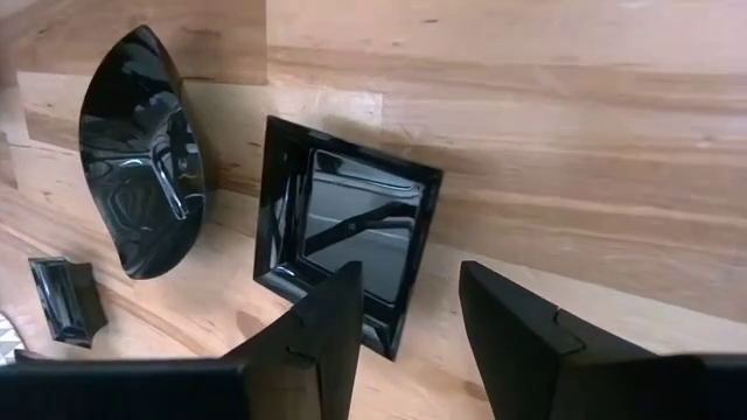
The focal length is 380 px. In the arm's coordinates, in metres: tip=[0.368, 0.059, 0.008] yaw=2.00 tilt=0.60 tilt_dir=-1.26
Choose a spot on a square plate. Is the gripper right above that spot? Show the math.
Square plate: at (350, 251)
Spot straight below the gripper: (421, 271)
Offset right in the image ≈ -0.028 m
Offset up in the image ≈ -0.001 m
Image right, in the arm's axes = (cos(yaw), sin(yaw)) = (cos(2.00), sin(2.00)) = (-0.416, 0.909)
Image up, in the arm's axes = (-sin(yaw), cos(yaw)) = (-0.909, -0.416)
Move = offset right * image right + offset up * image up = -0.028 * (-0.416, 0.909) + (-0.001) * (-0.909, -0.416) = (0.013, -0.025) m
Goal = tip + move = (0.368, 0.059) + (0.013, -0.025) = (0.381, 0.034) m
Length of the move = sqrt(0.013^2 + (-0.025)^2) = 0.028 m
Lined up (within 0.02 m)? 0.028 >= 0.02, so no
